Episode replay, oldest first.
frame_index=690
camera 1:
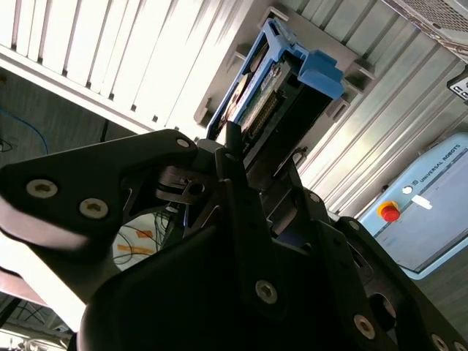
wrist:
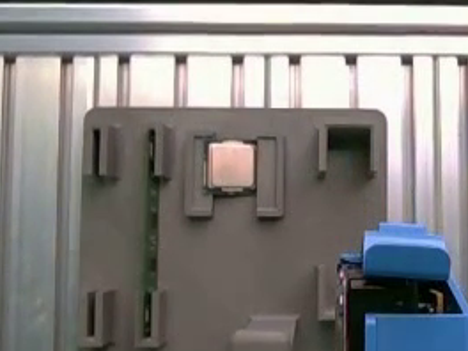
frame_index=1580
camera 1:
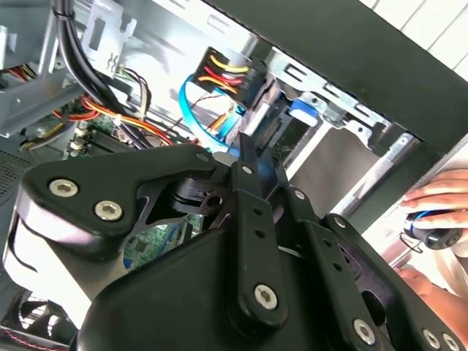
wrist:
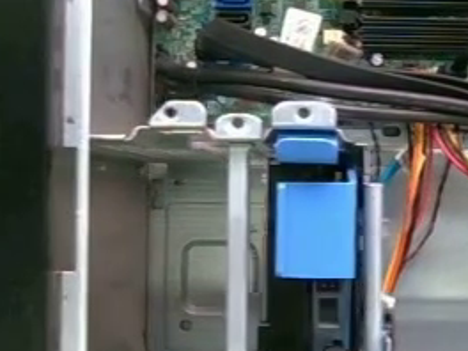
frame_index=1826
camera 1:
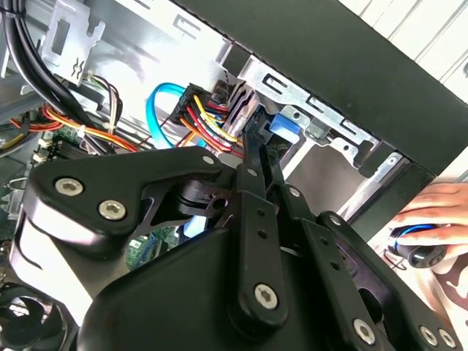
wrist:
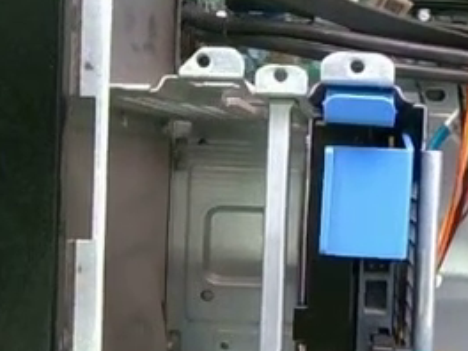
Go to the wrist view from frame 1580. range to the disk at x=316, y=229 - 19.1 centimeters.
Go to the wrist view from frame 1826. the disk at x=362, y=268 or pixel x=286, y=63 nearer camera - The disk at x=362, y=268.
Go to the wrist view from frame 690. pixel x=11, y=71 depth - 51.9 centimeters.
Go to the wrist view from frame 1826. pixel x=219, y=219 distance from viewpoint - 32.9 centimeters.
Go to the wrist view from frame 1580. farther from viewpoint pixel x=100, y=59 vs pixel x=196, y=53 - Pixel x=196, y=53.
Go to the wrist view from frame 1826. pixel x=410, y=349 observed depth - 17.7 centimeters.
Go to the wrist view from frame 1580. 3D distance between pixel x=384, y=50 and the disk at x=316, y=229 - 15.9 centimeters.
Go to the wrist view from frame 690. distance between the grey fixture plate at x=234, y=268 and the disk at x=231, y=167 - 6.8 centimeters.
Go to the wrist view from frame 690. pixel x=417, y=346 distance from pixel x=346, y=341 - 1.5 centimeters.
